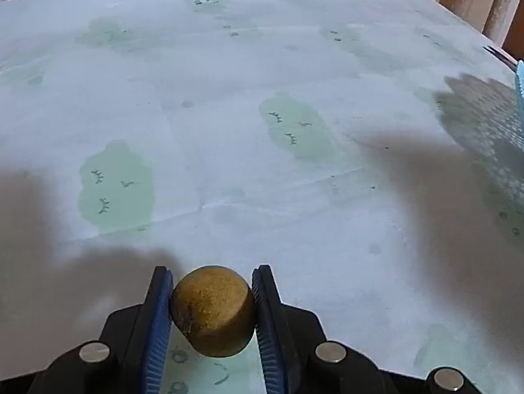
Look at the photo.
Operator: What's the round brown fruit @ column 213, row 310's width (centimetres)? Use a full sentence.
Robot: To grasp the round brown fruit @ column 213, row 310, the gripper must open about 2.3 cm.
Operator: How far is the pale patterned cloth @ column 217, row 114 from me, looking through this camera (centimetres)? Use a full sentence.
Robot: Measured from the camera, the pale patterned cloth @ column 217, row 114 is 25.8 cm away.
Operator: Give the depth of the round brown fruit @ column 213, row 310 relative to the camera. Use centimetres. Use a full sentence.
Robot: From where the picture was taken, the round brown fruit @ column 213, row 310 is about 10.3 cm away.
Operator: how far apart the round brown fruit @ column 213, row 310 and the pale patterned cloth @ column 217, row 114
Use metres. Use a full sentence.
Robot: The round brown fruit @ column 213, row 310 and the pale patterned cloth @ column 217, row 114 are 0.173 m apart.
